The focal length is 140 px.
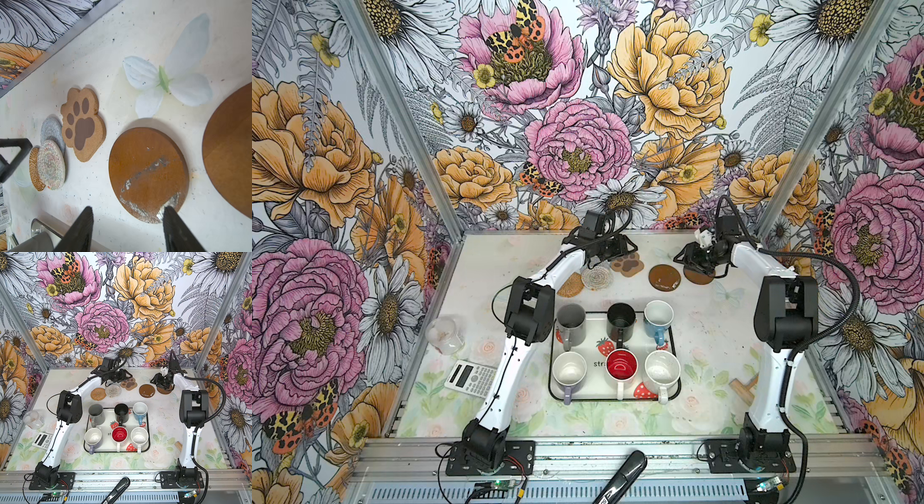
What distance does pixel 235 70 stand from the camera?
0.125 m

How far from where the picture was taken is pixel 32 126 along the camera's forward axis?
0.400 meters

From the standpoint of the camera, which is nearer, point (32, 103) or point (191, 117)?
point (191, 117)

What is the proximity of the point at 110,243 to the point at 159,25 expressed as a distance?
0.298 meters

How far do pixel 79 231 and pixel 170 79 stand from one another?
153 millimetres

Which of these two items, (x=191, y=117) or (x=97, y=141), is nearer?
(x=191, y=117)

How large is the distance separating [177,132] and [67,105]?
0.212 m

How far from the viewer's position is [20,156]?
0.198 m

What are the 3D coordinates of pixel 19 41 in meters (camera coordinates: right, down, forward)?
(-0.243, -0.180, 0.336)

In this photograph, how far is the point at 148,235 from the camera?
0.178m

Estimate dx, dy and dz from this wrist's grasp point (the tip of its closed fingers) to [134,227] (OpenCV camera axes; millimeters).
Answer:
(11, 79, 101)

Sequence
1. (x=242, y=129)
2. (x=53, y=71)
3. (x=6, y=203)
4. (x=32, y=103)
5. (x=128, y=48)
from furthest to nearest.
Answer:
1. (x=6, y=203)
2. (x=32, y=103)
3. (x=53, y=71)
4. (x=128, y=48)
5. (x=242, y=129)

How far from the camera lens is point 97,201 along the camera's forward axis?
23.7 centimetres

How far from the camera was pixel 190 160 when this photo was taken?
146 millimetres

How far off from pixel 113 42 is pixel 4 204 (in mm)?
777

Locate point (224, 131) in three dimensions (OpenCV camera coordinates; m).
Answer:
(0.085, 0.005, 0.121)

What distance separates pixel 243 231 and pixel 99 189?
0.188 m

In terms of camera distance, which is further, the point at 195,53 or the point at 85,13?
the point at 85,13

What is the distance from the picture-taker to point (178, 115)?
0.506 feet

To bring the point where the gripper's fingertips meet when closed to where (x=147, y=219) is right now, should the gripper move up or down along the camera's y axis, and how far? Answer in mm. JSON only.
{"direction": "down", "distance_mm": 51}

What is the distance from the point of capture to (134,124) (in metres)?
0.191

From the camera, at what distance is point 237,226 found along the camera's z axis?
12.2 cm

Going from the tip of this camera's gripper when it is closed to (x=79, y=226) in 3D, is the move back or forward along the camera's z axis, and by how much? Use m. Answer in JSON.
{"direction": "back", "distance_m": 0.020}

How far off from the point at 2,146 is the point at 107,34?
207 millimetres

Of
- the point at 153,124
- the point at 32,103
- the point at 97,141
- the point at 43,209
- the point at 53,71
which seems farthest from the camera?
the point at 32,103

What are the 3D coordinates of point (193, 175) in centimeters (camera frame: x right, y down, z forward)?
(7.1, 4.9, 14.4)

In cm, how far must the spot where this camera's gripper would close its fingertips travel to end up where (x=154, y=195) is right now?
7.8
